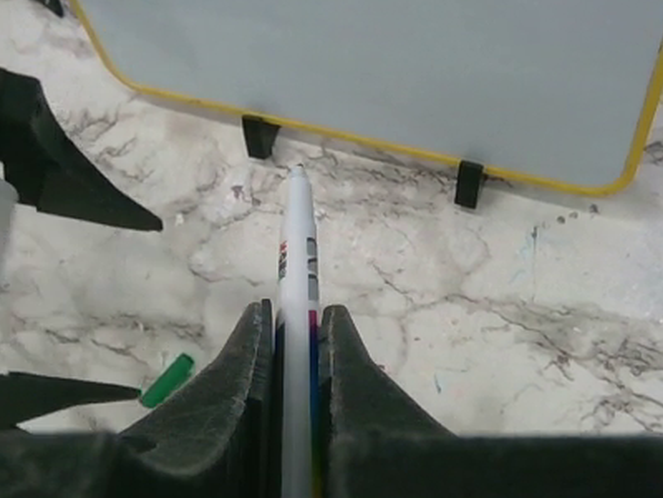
shallower of the spot at pixel (360, 239) and the spot at pixel (0, 125): The spot at pixel (0, 125)
d(the spot at pixel (516, 419), the spot at pixel (587, 419)): 3.7 centimeters
nearer of the spot at pixel (403, 299) and the spot at pixel (604, 112): The spot at pixel (604, 112)
Euclidean distance the spot at pixel (403, 299) to the spot at pixel (604, 112): 15.3 centimeters
camera depth of the spot at pixel (587, 419): 34.3 centimeters
the spot at pixel (562, 201) distance to camera: 37.2 centimeters
sensor-to-spot at pixel (516, 419) distance: 35.4 centimeters
